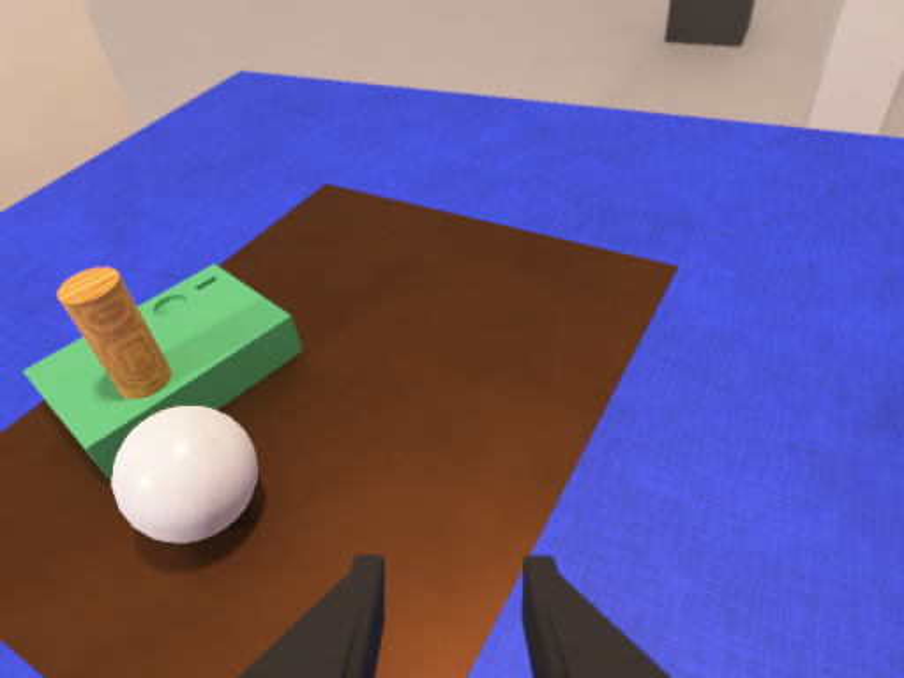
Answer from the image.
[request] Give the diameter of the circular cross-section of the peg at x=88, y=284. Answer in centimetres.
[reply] 2.6
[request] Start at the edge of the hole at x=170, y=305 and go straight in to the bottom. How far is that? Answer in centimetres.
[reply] 0.3
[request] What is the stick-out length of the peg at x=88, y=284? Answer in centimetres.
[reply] 6.0
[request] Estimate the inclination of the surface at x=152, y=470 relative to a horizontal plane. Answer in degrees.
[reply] 34
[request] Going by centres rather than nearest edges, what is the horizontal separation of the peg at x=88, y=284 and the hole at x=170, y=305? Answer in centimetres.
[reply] 5.9
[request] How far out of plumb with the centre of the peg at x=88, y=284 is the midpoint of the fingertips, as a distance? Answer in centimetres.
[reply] 22.9
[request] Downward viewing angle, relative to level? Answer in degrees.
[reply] 43
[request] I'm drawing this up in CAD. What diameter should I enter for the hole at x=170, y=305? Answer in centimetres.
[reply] 1.9
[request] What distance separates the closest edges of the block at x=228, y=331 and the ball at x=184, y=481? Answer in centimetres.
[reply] 2.3
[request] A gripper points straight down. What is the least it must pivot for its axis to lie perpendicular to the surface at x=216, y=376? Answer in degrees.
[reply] 89
